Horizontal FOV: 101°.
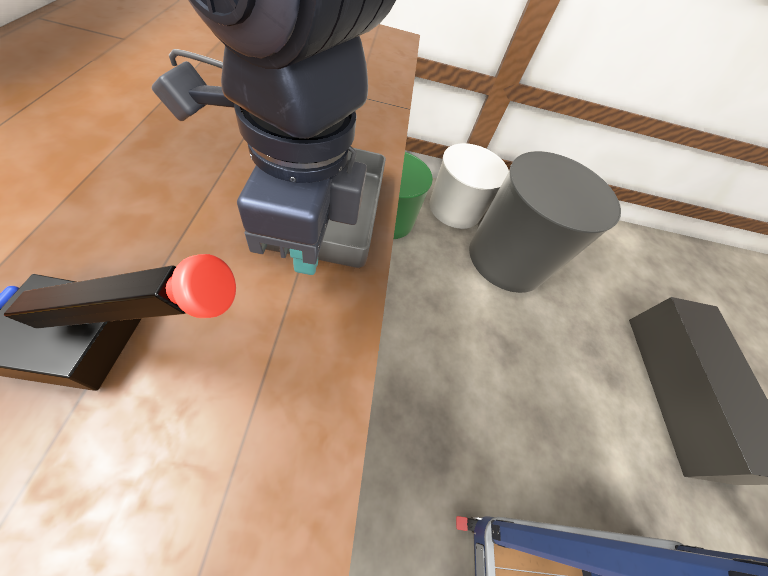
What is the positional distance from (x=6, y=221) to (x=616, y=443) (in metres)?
1.657

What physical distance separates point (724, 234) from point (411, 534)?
246.1 cm

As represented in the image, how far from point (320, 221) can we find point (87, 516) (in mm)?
273

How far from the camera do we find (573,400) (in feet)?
4.085

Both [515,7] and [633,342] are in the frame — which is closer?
[515,7]

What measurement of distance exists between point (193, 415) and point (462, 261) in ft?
4.550

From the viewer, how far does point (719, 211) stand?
177.0 centimetres

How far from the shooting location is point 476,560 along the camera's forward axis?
846mm

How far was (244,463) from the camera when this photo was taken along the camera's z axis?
0.264m

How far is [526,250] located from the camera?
125.2 cm

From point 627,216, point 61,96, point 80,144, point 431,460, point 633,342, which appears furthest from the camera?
point 627,216

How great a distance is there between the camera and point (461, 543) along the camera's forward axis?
3.075ft

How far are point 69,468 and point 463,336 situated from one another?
47.68 inches

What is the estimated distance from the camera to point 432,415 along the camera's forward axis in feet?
3.671

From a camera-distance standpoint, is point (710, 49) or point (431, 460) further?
point (710, 49)

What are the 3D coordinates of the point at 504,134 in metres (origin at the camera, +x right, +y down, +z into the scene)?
(0.599, -0.763, 1.579)

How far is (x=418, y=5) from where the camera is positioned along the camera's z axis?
120.8cm

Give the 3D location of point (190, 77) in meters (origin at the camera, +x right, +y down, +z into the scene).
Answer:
(-0.121, -0.132, 0.199)

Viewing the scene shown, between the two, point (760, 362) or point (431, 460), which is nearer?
point (431, 460)

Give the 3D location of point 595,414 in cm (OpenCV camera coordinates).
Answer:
(81.9, 49.0, 123.0)

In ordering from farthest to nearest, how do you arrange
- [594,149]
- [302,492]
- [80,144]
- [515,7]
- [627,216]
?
[627,216] → [594,149] → [515,7] → [80,144] → [302,492]

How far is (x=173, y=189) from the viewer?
1.327 ft

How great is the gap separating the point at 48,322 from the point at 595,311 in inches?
70.45
